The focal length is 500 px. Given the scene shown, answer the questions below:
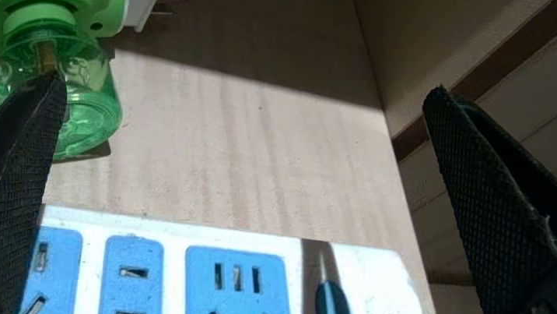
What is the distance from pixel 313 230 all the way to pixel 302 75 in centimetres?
9.0

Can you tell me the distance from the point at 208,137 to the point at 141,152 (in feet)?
0.104

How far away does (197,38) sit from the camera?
249mm

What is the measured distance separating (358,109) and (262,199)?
0.091 m

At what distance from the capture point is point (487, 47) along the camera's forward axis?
0.231 meters

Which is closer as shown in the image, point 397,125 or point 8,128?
point 8,128

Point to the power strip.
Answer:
[210,291]

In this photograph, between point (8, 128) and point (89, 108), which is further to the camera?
point (89, 108)

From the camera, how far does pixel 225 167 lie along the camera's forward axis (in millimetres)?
210

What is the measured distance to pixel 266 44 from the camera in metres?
0.270

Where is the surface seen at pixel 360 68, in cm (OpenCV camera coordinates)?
(4.5, -5.1, 29.7)

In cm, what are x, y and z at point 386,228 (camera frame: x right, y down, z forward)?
(4.6, 3.1, 23.6)

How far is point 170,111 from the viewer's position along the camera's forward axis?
0.215 meters

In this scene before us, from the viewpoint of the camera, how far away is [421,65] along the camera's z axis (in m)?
0.269

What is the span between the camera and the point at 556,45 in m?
0.225

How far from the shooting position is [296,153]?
233 millimetres

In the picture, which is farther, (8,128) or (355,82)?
(355,82)
